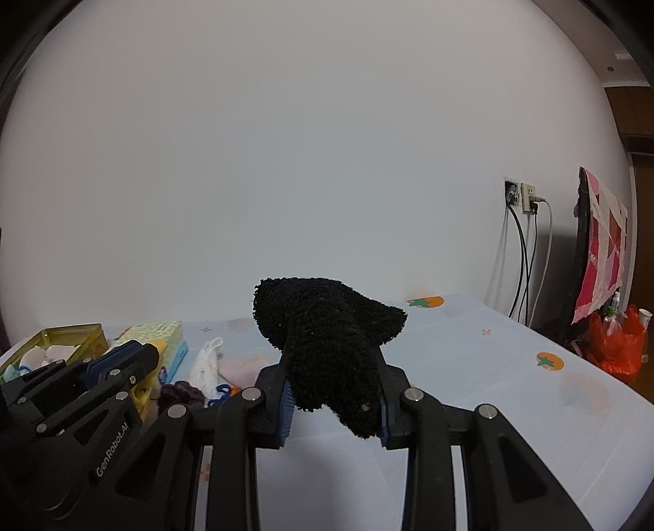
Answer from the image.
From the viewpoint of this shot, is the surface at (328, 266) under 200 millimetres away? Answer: Nope.
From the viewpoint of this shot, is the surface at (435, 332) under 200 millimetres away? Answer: Nope.
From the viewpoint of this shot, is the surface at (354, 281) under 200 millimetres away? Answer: Nope.
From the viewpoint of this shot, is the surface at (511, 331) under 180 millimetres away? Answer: Nope.
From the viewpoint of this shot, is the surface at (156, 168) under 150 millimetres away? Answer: Nope.
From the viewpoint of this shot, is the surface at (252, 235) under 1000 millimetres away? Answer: Yep.
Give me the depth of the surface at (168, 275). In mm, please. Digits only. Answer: 407
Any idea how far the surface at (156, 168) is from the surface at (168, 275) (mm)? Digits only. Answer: 204
